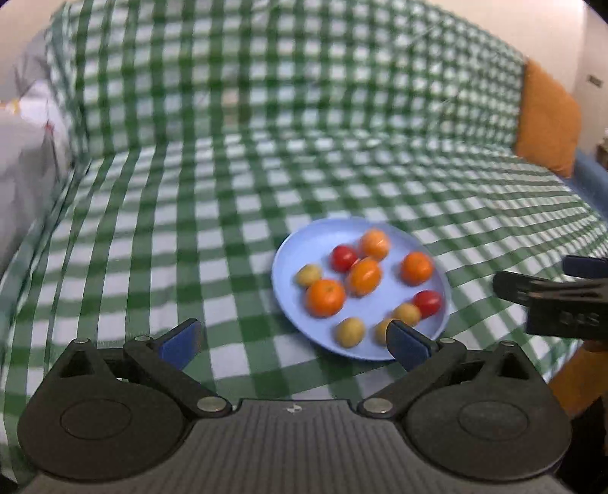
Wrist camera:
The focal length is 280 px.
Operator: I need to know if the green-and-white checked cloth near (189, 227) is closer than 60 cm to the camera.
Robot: yep
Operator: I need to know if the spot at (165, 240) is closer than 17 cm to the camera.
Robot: nope
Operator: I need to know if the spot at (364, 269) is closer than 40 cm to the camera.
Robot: yep
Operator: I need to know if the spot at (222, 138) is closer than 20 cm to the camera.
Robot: nope
